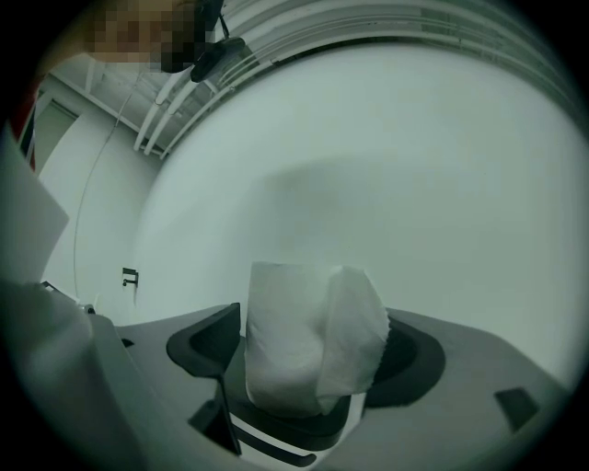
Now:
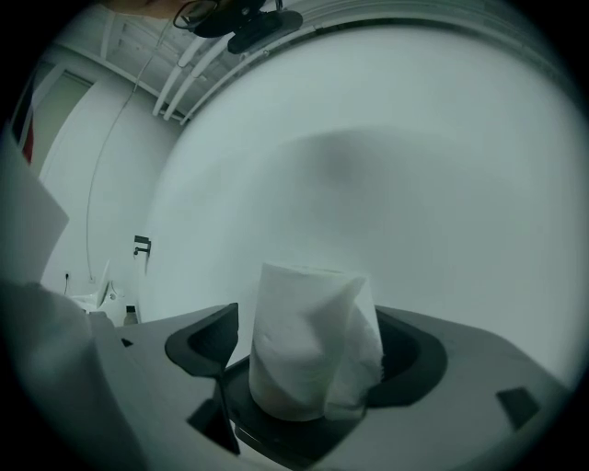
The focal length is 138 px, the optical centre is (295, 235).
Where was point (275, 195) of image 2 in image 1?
[228, 222]
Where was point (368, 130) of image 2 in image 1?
[285, 165]
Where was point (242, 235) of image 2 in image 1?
[209, 254]
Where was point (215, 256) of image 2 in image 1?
[192, 273]
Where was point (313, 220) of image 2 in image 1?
[249, 236]
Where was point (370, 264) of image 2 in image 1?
[282, 260]
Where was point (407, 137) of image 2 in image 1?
[310, 164]
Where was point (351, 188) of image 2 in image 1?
[270, 210]
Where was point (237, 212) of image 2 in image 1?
[205, 238]
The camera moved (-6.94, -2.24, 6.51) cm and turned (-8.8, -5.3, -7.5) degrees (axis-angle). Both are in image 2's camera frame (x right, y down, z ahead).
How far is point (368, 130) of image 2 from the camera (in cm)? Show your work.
Match in image 1: (285, 165)
Lens distortion: too large to triangulate
Depth ≈ 13.5 cm
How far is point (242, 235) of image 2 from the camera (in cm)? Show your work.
Match in image 1: (209, 254)
Lens distortion: too large to triangulate
Depth ≈ 19.9 cm
